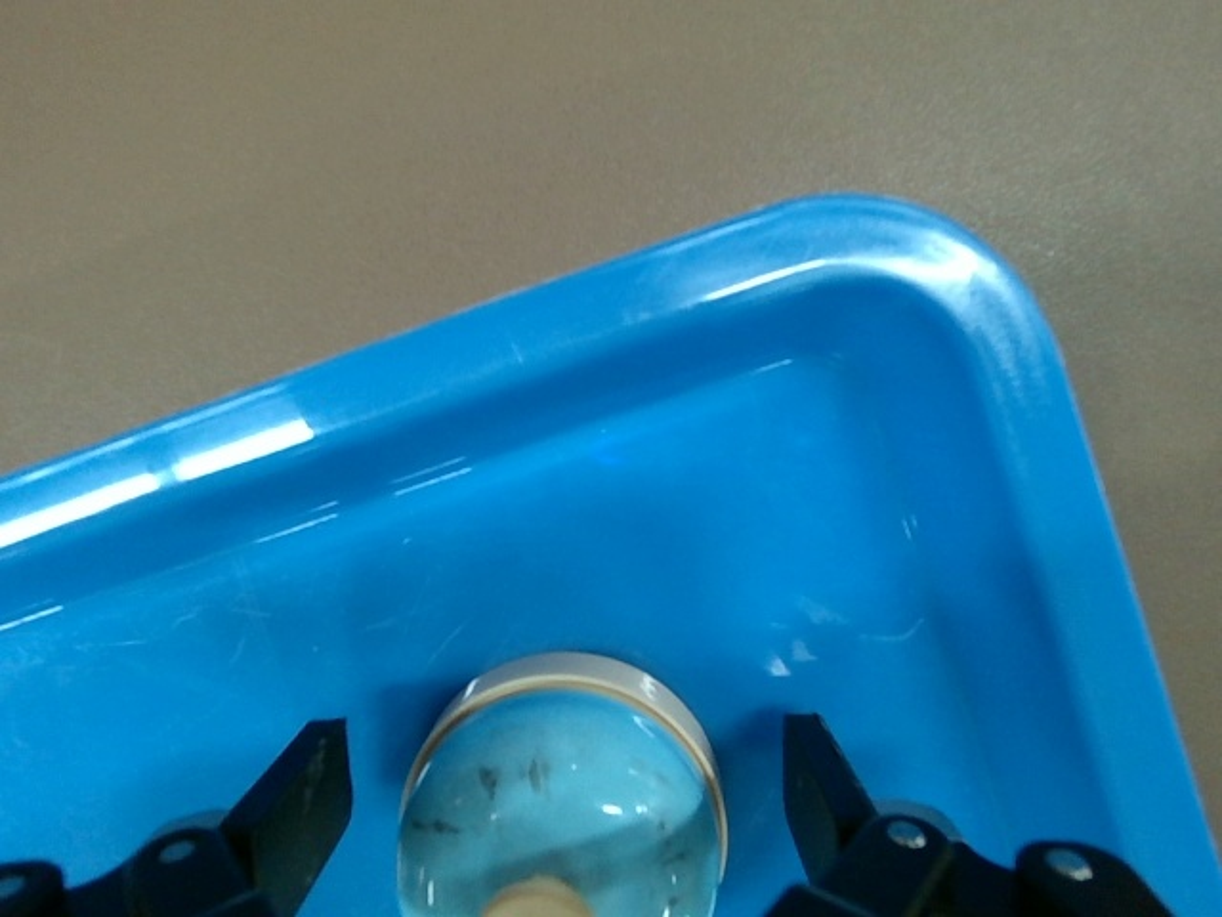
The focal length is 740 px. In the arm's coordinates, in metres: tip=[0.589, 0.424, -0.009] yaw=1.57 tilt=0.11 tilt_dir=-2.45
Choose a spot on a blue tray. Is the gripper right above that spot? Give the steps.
Blue tray: pixel (766, 459)
Going straight down, the gripper lands at: (566, 730)
Offset right in the picture ≈ 0.043 m
Offset up in the picture ≈ 0.060 m
Picture right, in the arm's axes = (cos(yaw), sin(yaw)) = (cos(1.57), sin(1.57)) = (0.001, 1.000)
Picture up, in the arm's axes = (-sin(yaw), cos(yaw)) = (-1.000, 0.001)
Move = offset right × picture right + offset up × picture up = 0.043 × (0.001, 1.000) + 0.060 × (-1.000, 0.001) = (-0.060, 0.043) m
Target = tip + move = (0.589, 0.424) + (-0.060, 0.043) = (0.529, 0.467) m
Distance to move = √((-0.060)² + 0.043²) = 0.074 m
Lined up (within 0.02 m)? 0.074 ≥ 0.02, so no
